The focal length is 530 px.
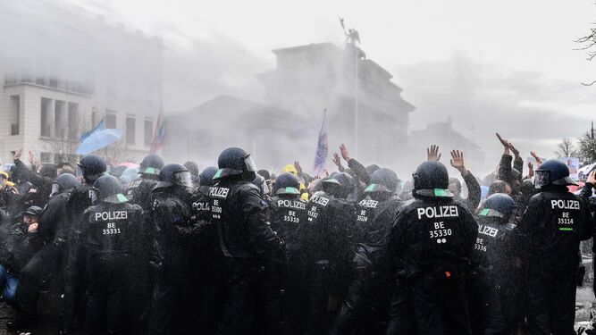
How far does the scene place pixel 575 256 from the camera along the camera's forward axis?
521 cm

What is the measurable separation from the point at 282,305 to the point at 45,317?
3.07 m

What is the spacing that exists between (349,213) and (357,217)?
9.8 inches

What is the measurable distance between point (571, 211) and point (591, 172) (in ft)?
3.86

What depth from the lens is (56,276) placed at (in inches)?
256

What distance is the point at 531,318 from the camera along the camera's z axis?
198 inches

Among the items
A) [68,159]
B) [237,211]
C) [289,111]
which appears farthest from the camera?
[289,111]

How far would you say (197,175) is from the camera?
8047 mm

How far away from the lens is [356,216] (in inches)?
223

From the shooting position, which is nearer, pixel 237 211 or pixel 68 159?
pixel 237 211

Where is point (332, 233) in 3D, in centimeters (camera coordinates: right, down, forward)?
(39, 73, 590)

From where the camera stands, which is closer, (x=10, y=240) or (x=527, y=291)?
(x=527, y=291)

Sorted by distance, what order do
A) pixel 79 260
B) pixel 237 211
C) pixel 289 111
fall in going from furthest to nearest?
pixel 289 111, pixel 79 260, pixel 237 211

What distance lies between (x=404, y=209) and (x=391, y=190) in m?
1.50

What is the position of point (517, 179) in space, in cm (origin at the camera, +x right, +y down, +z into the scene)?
(296, 16, 718)

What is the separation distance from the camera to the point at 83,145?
409 inches

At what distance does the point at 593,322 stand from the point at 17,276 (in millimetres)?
7087

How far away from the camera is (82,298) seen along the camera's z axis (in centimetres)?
604

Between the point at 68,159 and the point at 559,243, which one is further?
the point at 68,159

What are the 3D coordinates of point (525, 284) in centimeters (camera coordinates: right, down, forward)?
(224, 115, 523)

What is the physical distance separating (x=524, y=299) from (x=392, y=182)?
1724mm

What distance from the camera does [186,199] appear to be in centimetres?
532

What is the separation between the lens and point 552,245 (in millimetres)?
5141
